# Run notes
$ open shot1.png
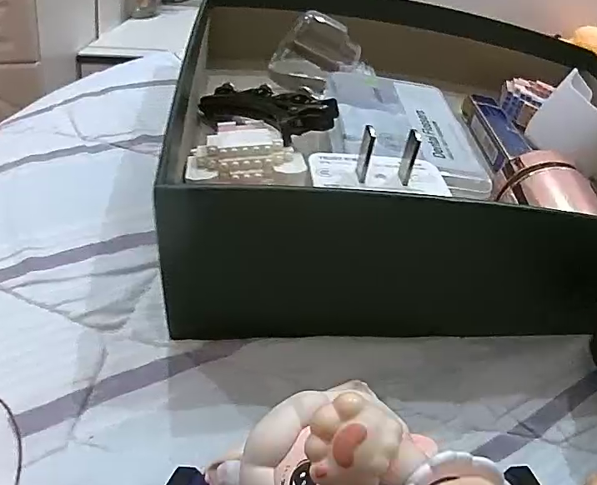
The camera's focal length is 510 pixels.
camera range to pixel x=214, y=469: 4 inches
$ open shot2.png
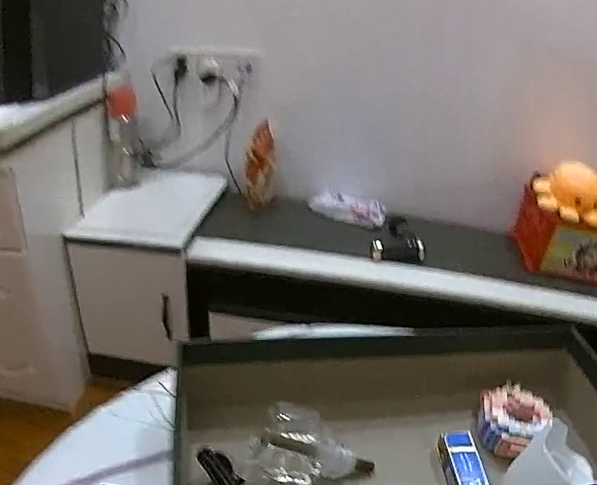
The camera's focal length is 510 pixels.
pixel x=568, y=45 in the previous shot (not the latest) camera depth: 13 inches
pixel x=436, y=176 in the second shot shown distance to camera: 51 inches
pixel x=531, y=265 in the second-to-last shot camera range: 6 inches
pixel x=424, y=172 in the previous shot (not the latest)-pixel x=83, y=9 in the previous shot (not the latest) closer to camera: pixel x=424, y=172 in the previous shot (not the latest)
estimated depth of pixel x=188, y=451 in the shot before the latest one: 5 inches
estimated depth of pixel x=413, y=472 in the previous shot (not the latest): 3 inches
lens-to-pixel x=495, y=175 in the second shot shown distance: 50 inches
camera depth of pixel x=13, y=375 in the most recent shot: 44 inches
